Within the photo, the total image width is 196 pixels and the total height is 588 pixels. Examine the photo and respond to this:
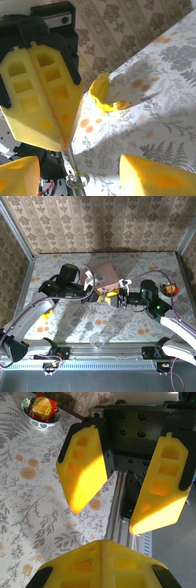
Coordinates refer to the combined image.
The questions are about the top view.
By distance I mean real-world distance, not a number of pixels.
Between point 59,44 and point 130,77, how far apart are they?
52.8 cm

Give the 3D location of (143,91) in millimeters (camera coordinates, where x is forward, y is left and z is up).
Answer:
(554, -127, 20)

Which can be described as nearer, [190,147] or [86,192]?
[190,147]

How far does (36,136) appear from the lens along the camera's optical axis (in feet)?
0.339

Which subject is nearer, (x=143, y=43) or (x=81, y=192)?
(x=81, y=192)

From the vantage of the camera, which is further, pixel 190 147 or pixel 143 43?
pixel 143 43

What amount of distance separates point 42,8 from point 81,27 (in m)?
0.574

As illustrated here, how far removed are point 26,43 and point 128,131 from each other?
1.322ft

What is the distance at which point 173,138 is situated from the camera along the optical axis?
408 millimetres

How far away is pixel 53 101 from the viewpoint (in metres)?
0.108

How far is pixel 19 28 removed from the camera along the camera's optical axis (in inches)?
4.55

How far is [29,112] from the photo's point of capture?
0.102 meters

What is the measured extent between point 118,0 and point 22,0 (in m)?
0.637

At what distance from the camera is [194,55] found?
1.786 ft

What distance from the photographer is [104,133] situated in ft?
1.701

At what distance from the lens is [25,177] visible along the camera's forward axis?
70mm

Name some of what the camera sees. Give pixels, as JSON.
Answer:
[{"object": "key", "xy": [68, 167]}]

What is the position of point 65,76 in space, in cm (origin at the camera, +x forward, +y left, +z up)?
(11.5, 2.0, 1.4)
